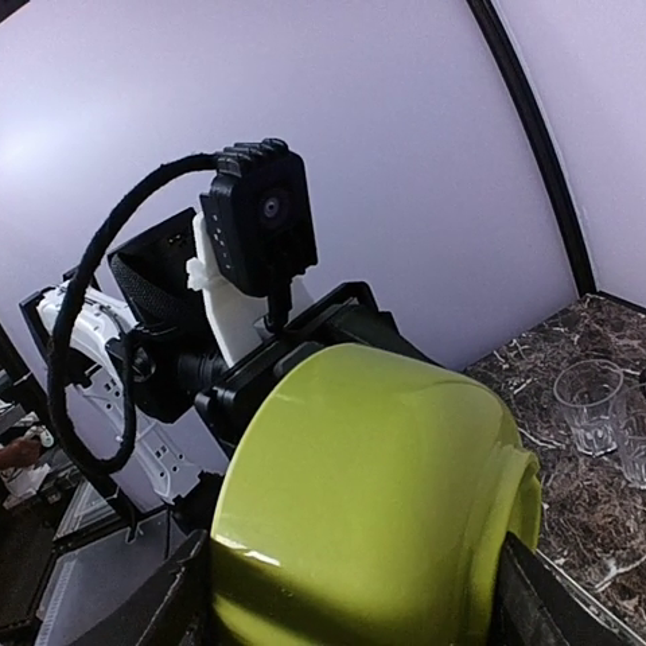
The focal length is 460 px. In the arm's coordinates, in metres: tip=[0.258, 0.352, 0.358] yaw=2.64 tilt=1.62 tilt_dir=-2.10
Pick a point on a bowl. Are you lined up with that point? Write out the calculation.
Bowl: pixel (365, 512)
Where the gripper would land if it went straight down: (353, 558)
Error right in the picture ≈ 0.010 m
Error up in the picture ≈ -0.004 m
Picture right, in the arm's axes = (cos(yaw), sin(yaw)) = (cos(2.64), sin(2.64)) = (-0.877, 0.481)
Picture up, in the arm's axes = (-sin(yaw), cos(yaw)) = (-0.481, -0.877)
Move = error right × picture right + error up × picture up = 0.010 × (-0.877, 0.481) + (-0.004) × (-0.481, -0.877) = (-0.007, 0.008) m
Goal = tip + move = (0.258, 0.352) + (-0.007, 0.008) = (0.251, 0.360) m
Length of the move = √((-0.007)² + 0.008²) = 0.011 m
Lined up (within 0.02 m)? 0.011 < 0.02, so yes
